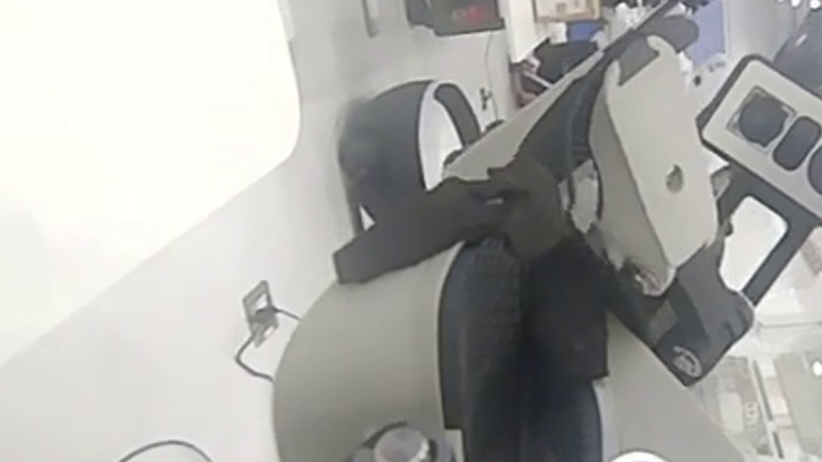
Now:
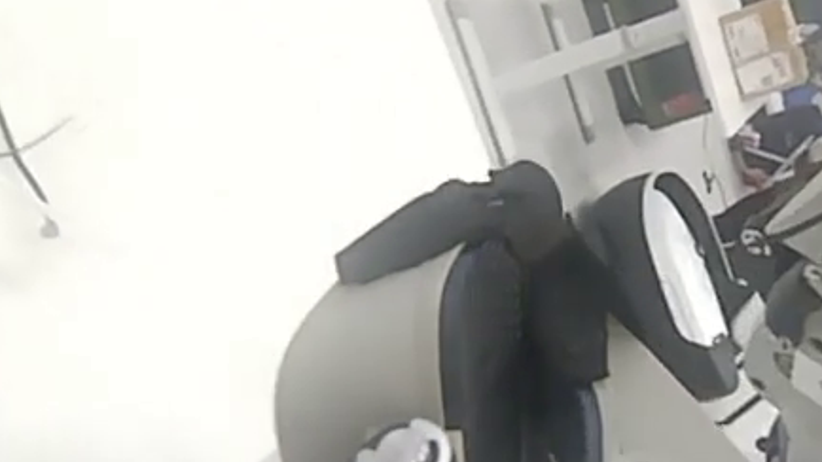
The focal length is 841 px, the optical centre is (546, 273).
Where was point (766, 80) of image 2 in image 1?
[559, 7]
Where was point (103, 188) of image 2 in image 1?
out of view
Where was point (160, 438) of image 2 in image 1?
out of view
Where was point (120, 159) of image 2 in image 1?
out of view
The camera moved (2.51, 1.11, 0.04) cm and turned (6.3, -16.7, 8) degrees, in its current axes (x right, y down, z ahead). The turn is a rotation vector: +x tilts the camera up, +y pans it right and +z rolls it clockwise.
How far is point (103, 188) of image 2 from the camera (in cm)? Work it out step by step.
Match in image 1: out of view, so can't triangulate
Estimated depth ≈ 32.5 cm
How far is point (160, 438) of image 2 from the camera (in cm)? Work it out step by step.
Match in image 1: out of view, so can't triangulate
Estimated depth ≈ 32.1 cm
